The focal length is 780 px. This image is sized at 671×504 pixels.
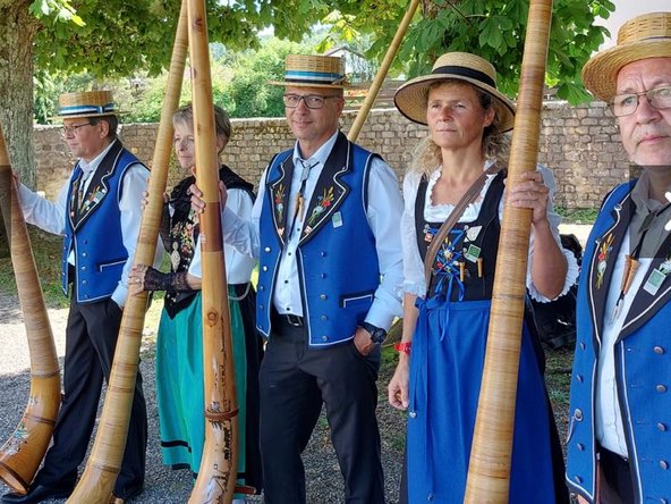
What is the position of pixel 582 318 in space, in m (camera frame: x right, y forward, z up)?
(0.55, 1.74, -0.15)

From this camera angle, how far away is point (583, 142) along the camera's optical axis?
13682mm

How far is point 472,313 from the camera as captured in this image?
2198 millimetres

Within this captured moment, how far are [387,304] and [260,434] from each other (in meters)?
0.73

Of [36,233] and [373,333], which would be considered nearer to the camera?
[373,333]

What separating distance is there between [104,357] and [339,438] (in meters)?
1.20

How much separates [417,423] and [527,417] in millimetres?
308

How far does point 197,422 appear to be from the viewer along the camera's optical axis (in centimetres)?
320

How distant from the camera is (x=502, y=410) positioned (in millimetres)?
1410

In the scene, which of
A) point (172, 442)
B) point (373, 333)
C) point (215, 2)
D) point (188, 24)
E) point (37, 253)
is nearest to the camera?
point (188, 24)

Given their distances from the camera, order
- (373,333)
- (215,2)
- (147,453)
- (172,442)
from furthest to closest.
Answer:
(215,2), (147,453), (172,442), (373,333)

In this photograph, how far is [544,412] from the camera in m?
2.22

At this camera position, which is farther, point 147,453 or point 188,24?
point 147,453

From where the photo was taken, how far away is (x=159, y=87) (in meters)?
27.9

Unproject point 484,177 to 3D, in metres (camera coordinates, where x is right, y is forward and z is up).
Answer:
(0.43, 2.26, 0.22)

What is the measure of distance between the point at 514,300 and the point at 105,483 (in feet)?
4.93

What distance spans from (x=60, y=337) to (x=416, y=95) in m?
5.44

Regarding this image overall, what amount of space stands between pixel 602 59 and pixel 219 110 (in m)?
1.76

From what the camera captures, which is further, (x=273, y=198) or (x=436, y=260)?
(x=273, y=198)

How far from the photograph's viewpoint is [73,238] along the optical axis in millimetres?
3389

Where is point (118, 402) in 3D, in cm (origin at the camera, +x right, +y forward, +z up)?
(-65, 229, -45)

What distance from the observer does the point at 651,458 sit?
1544mm

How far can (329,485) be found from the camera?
3.75 metres
